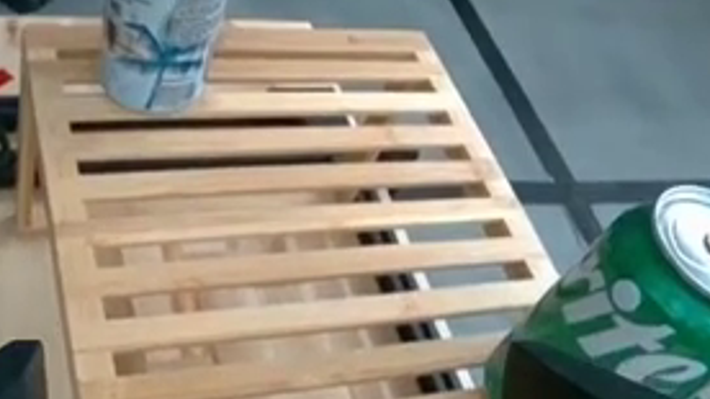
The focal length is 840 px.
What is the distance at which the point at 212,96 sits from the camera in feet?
1.48

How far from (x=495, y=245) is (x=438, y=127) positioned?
3.35 inches

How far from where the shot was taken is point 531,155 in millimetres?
2221

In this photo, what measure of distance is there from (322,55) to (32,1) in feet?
0.76

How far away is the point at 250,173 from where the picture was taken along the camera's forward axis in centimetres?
42.4

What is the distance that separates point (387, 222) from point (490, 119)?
6.138ft

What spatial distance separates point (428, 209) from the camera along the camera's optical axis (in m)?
0.45

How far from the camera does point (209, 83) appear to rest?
1.519 ft

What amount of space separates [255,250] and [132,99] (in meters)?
0.10

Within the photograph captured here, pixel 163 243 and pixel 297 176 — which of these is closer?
pixel 163 243

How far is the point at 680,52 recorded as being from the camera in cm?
279.8

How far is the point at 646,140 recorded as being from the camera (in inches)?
95.60

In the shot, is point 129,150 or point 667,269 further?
point 129,150

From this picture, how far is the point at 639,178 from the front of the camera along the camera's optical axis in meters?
2.30

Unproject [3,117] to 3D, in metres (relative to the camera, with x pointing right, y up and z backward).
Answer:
(-0.257, 0.061, -0.586)

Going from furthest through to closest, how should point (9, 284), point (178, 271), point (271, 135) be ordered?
point (9, 284)
point (271, 135)
point (178, 271)

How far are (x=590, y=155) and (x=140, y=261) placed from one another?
204.5 centimetres

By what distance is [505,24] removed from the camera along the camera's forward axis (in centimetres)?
259.0

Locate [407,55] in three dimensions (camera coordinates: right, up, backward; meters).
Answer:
(0.030, 0.089, -0.537)

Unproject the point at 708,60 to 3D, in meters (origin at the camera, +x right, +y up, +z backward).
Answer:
(1.076, 0.426, -2.817)

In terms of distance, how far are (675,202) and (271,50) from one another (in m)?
0.26

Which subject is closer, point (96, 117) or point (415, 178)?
point (96, 117)

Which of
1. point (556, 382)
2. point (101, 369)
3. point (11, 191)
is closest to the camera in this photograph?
point (556, 382)
